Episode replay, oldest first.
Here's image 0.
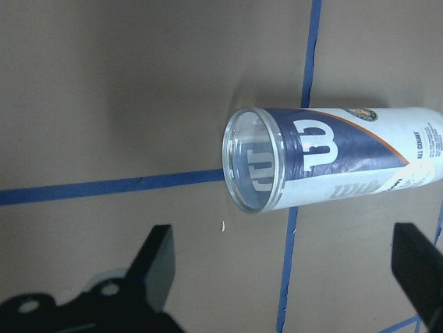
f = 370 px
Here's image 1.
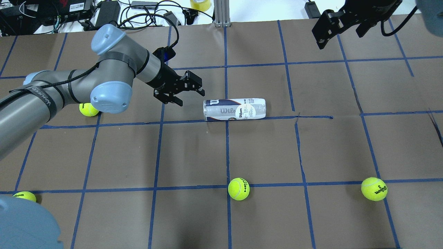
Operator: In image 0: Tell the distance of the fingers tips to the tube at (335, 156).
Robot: roughly 0.103 m
